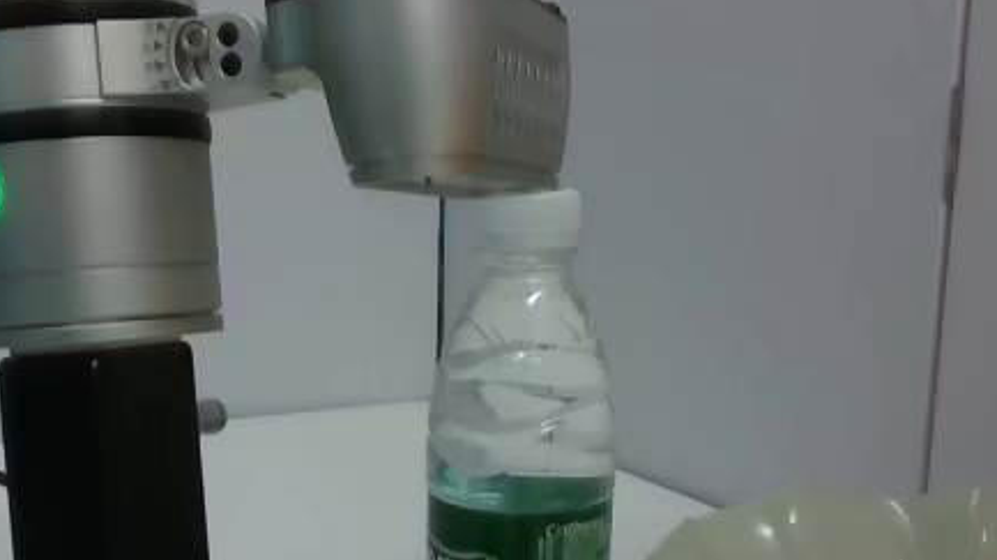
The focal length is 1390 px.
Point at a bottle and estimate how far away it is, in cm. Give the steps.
Location: (519, 409)
Edges: (428, 470), (612, 474)
Apparent size = sqrt((612 - 428)^2 + (474 - 470)^2) = 184 px
Actual size ≈ 5.6 cm
Depth = focal length * actual size / apparent size = 1390 * 5.6 / 184 = 42.3 cm
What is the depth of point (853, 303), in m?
0.621
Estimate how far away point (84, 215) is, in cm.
27.2
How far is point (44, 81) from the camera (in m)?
0.269
